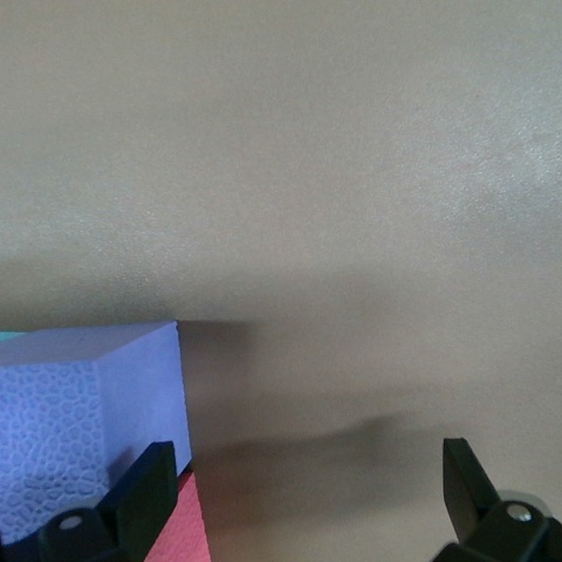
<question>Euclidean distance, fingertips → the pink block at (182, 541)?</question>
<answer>Roughly 7.0 centimeters</answer>
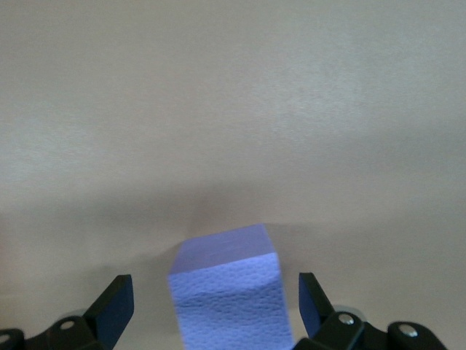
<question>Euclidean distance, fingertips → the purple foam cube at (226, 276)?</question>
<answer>Roughly 1.8 centimeters</answer>
